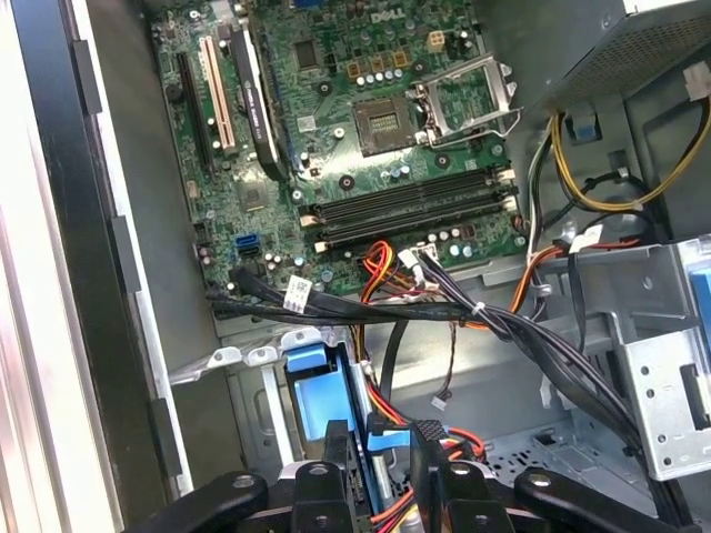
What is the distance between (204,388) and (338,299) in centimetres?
11.0

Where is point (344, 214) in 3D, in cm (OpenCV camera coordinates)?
(-0.6, -4.1, 32.4)

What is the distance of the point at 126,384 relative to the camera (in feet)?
0.559

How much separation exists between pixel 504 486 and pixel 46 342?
1.191 ft

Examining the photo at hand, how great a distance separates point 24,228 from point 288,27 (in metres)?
0.260

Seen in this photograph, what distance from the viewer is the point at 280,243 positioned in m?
0.329

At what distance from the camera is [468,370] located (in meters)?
0.346

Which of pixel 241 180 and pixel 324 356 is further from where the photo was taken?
pixel 241 180

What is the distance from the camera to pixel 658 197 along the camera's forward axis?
1.059ft

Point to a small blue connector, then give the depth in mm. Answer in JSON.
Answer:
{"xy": [389, 435], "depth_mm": 177}

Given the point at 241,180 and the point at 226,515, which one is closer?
the point at 226,515

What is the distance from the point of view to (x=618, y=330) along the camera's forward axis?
245 mm

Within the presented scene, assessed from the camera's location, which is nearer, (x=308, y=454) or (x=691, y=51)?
(x=308, y=454)

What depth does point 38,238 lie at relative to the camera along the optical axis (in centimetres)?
34.5

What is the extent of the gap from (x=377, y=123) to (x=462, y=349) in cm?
18.6

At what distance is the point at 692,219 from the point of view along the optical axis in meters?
0.305

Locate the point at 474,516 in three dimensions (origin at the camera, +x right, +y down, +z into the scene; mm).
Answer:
(25, 50, 89)

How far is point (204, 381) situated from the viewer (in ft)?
0.945
